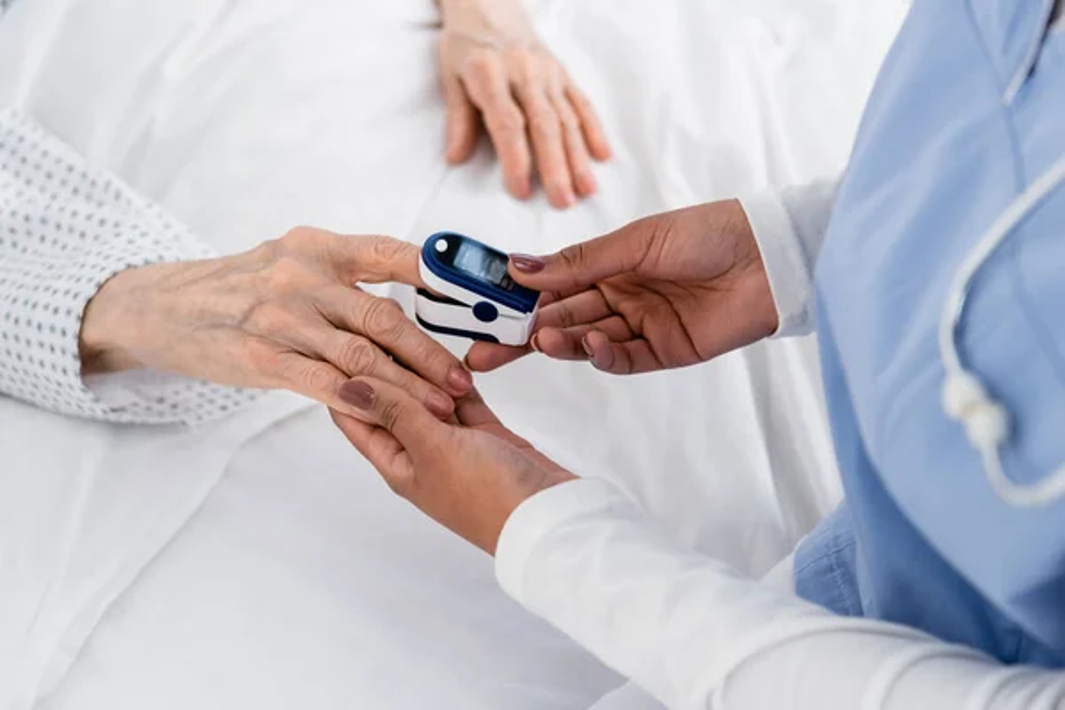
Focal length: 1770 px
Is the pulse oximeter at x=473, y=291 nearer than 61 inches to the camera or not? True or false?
True.
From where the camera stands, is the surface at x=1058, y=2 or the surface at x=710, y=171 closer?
The surface at x=1058, y=2.
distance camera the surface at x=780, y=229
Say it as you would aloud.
Thirty-two inches.
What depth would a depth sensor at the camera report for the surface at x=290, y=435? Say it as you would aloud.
Thirty-four inches.
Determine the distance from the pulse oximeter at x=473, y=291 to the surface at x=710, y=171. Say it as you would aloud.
Nine inches.
